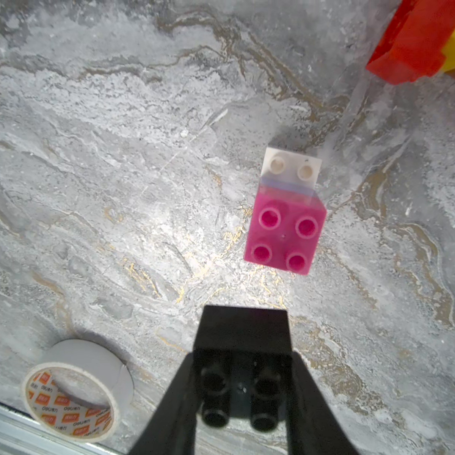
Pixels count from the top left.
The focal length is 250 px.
Report the pink lego brick at (289, 215)'s offset above or below the gripper's aim line in the gripper frame. No need to be exact.

4 cm up

how much to nudge the hand left or right for the pink lego brick at (289, 215)
No need to be exact.

2 cm to the right

What's the approach-axis offset to the pink lego brick at (289, 215) from the fingertips? No need to be exact.

4 cm

